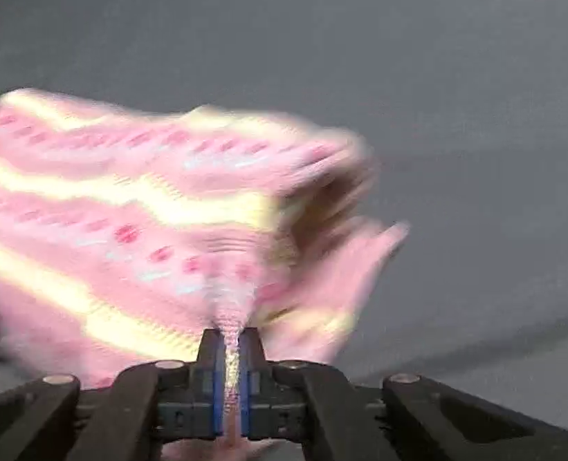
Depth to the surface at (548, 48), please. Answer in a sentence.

It's roughly 15 inches from the lens.

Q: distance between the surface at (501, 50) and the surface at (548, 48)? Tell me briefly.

About 2 inches.

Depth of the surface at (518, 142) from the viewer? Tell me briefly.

Maybe 12 inches.

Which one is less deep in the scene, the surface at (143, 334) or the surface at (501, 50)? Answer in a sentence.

The surface at (143, 334) is closer to the camera.

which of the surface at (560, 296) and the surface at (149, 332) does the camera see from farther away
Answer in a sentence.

The surface at (560, 296) is the more distant one.

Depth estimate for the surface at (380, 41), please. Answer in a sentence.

That's 15 inches.

